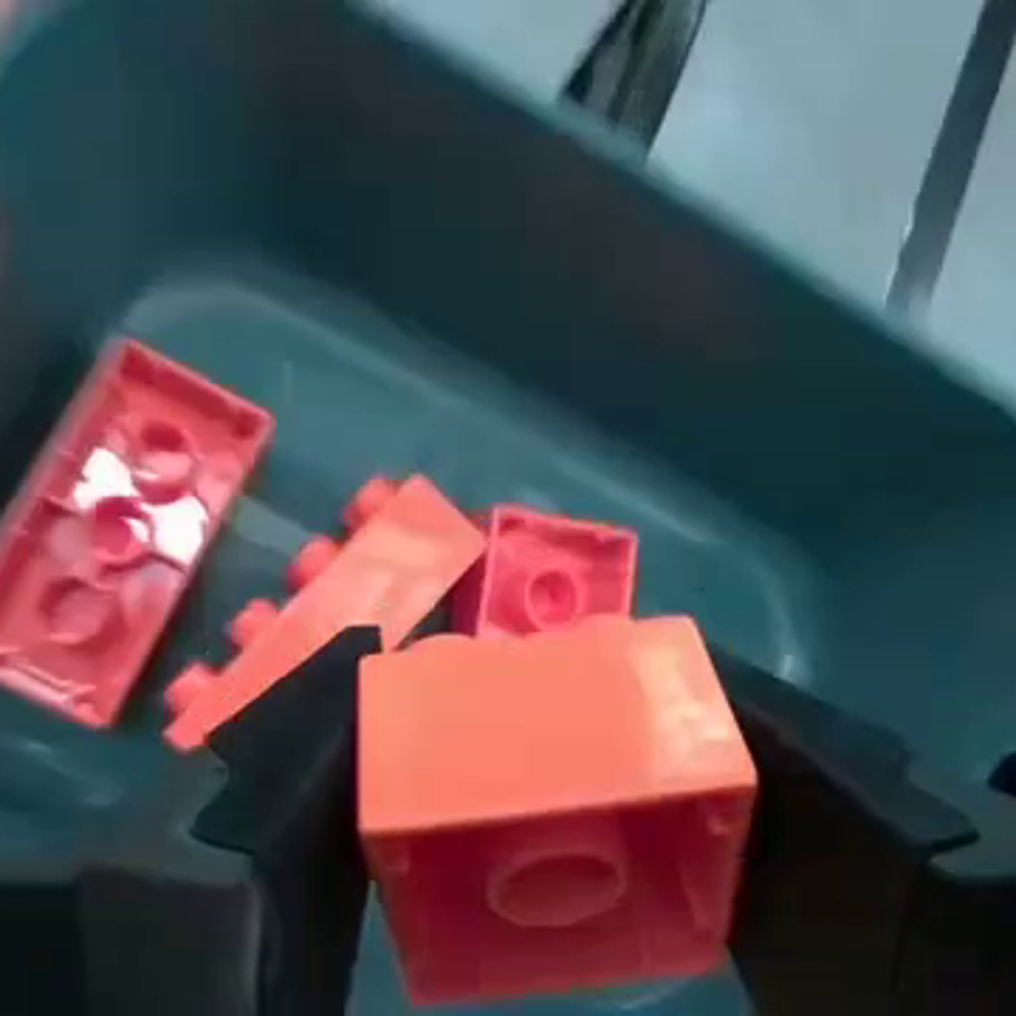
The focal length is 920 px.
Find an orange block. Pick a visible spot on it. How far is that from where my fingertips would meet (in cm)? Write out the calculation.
Where the fingertips would meet: pixel (539, 672), depth ≈ 10.9 cm
Orange block: pixel (554, 791), depth ≈ 7.3 cm
Ahead = object depth - fingertip depth = 7.3 - 10.9 = -3.6 cm
Right of the fingertips ≈ -0.2 cm
Down from the fingertips ≈ 0.4 cm
Distance = √(ahead² + right² + down²) = √((-3.6)² + (-0.2)² + 0.4²) = 3.6 cm
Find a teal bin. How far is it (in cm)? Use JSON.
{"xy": [887, 484], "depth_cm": 21.1}
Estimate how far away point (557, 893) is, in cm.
7.9
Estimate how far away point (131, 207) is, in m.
0.18
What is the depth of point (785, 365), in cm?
18.9
